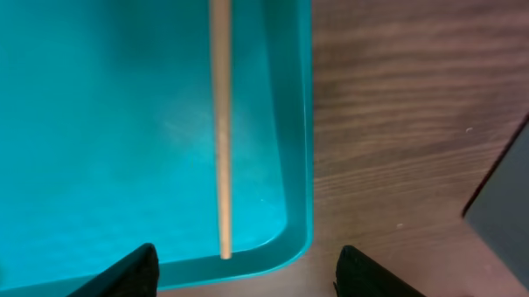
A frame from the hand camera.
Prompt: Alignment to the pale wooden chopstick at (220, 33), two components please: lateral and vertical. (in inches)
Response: 0.4 to the left, 2.7 up

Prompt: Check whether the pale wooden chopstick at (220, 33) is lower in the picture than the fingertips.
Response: no

